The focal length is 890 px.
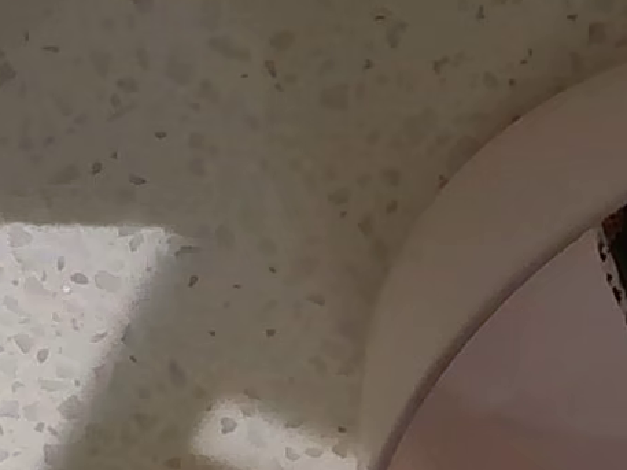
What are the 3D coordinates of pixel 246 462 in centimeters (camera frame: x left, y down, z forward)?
(1.2, 3.7, 15.1)

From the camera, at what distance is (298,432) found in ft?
0.493

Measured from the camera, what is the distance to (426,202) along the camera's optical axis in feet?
0.444

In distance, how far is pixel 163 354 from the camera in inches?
5.49

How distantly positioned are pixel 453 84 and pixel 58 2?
0.056m

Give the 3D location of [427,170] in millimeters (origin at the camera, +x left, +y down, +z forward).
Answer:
(-16, -10, 133)

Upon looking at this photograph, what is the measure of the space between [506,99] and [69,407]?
0.081 metres

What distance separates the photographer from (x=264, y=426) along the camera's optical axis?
14.9 centimetres

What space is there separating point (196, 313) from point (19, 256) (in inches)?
1.11

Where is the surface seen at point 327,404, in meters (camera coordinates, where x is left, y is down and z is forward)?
(-0.002, 0.027, 0.149)

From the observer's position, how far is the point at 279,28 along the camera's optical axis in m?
0.120

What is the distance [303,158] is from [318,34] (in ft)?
0.059

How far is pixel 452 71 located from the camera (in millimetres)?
127

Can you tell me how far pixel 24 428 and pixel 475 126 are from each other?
0.276ft

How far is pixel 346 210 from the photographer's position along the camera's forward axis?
13.4 cm

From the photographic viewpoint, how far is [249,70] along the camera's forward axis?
122 mm

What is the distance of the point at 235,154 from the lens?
0.417 ft

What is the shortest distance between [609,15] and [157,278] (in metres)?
0.073
